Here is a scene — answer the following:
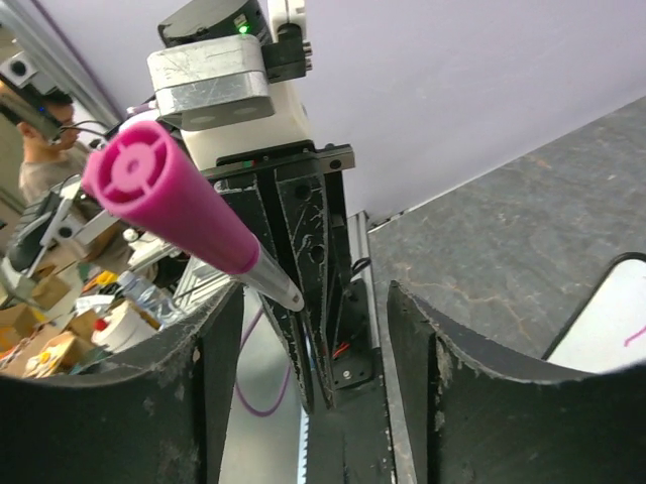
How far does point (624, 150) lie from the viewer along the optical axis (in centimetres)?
56.6

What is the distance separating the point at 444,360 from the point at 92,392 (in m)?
0.064

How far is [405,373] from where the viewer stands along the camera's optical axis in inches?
4.69

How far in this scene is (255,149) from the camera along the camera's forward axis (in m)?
0.190

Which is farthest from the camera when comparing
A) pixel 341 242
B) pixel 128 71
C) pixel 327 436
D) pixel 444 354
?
pixel 128 71

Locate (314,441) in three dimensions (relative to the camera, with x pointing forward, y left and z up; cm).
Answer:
(50.9, 0.9, -25.8)

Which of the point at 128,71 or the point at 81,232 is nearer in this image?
the point at 128,71

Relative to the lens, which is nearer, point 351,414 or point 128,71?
point 351,414

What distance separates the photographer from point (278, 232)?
0.642 feet

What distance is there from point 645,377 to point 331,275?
17.7 cm

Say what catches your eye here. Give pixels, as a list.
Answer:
- pink cap (173,202)

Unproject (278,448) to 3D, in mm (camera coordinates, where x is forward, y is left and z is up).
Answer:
(536, 59, -281)

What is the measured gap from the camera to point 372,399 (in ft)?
1.657

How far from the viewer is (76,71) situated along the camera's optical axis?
0.650 m

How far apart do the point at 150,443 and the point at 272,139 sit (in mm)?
147

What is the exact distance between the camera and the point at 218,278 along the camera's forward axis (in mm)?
1016

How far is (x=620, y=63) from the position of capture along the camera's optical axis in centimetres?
65.8

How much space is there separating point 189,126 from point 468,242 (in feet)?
1.738
